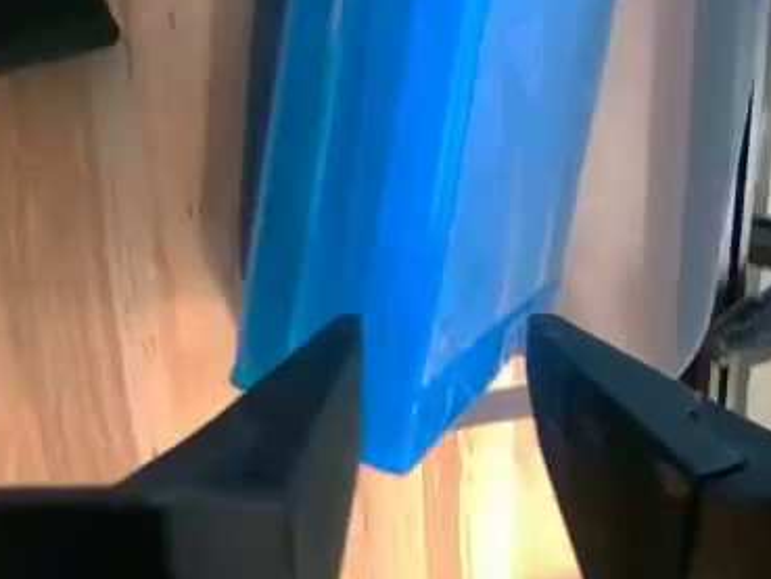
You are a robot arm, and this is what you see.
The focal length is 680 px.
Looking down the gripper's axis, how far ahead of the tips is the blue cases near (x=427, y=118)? 0.009 meters
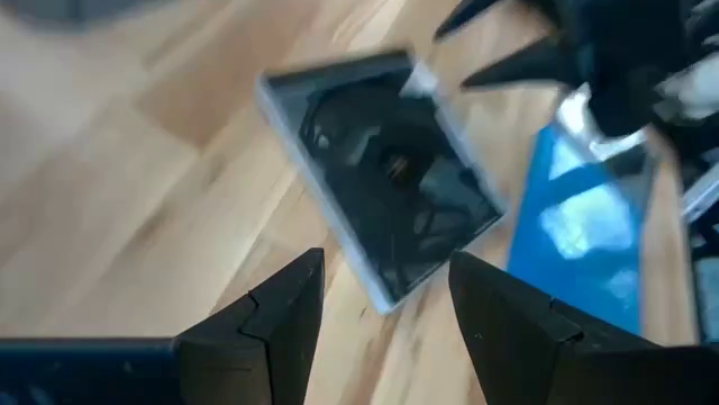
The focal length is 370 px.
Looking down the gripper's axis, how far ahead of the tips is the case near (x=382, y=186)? 0.121 meters
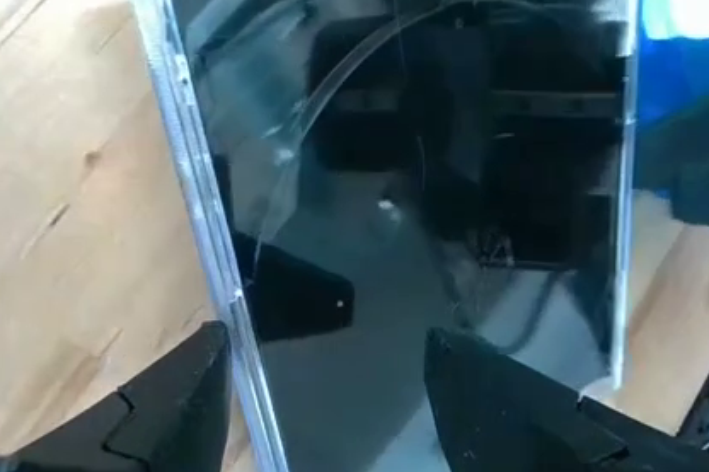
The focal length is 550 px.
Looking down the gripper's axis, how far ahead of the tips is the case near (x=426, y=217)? 0.030 meters
